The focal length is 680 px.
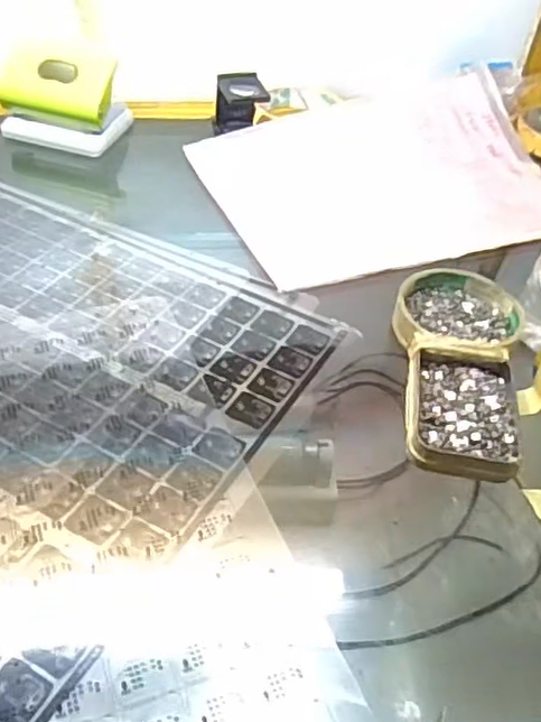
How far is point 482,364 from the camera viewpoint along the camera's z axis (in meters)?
0.444

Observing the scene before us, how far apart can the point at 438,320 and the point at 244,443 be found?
0.177 meters

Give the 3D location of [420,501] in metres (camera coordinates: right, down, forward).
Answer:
(0.131, 0.123, 0.588)

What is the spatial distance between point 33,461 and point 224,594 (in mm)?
132

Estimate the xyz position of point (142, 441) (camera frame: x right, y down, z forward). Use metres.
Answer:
(-0.073, 0.046, 0.380)

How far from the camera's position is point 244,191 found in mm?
617

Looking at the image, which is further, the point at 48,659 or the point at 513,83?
the point at 513,83

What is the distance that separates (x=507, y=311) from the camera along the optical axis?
48.1 centimetres

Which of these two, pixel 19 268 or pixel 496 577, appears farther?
pixel 496 577

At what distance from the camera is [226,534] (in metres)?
0.336

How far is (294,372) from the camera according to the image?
0.434 metres

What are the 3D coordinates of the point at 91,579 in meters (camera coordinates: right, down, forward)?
(-0.086, 0.104, 0.314)

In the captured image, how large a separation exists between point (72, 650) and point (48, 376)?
0.583 ft

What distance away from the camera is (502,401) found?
41.8cm

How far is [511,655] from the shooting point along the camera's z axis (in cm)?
49.4

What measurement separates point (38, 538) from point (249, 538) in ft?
0.347

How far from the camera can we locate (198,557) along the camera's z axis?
0.325m

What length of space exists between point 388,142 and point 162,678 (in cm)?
54.9

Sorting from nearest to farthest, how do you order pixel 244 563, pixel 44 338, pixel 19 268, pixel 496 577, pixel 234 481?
pixel 244 563 → pixel 234 481 → pixel 44 338 → pixel 19 268 → pixel 496 577

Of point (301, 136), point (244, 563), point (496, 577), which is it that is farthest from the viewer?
point (301, 136)

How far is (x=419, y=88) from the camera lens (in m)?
0.716

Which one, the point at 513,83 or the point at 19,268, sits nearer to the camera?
the point at 19,268
